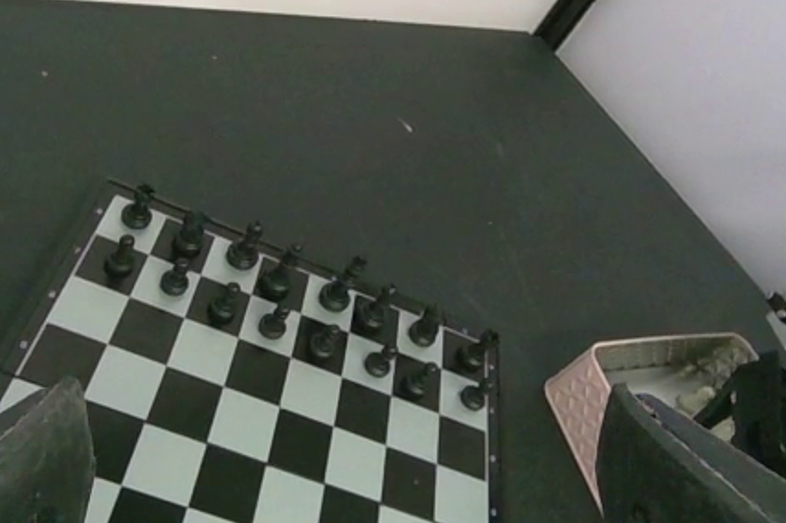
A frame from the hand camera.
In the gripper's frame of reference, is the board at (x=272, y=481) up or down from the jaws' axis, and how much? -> You'd move 21.1 cm down.
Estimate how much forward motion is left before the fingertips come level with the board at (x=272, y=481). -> That'd be 18.0 cm.
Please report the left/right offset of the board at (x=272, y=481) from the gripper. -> Estimate: 3.7 cm left.
